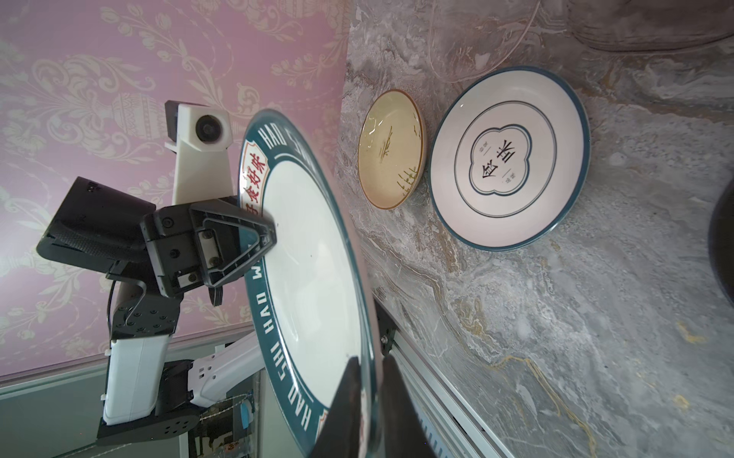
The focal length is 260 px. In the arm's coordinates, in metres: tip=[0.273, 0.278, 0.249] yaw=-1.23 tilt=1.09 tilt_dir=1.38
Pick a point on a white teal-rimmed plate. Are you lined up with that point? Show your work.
White teal-rimmed plate: pixel (512, 158)
Going straight down, the gripper lands at: (604, 286)
Offset right in the picture ≈ -0.074 m
Offset up in the picture ≈ 0.115 m
Picture right, in the arm's axes = (cos(yaw), sin(yaw)) = (cos(-1.23), sin(-1.23)) = (0.334, -0.942)
Picture up, in the arm's axes = (-sin(yaw), cos(yaw)) = (0.942, 0.334)
Move = offset right × picture right + offset up × picture up = -0.074 × (0.334, -0.942) + 0.115 × (0.942, 0.334) = (0.084, 0.108) m
Target = tip + move = (0.273, 0.278) + (0.084, 0.108) = (0.357, 0.386) m
Length of the move = √(0.084² + 0.108²) = 0.137 m
Lined up (within 0.02 m)? 0.137 ≥ 0.02, so no
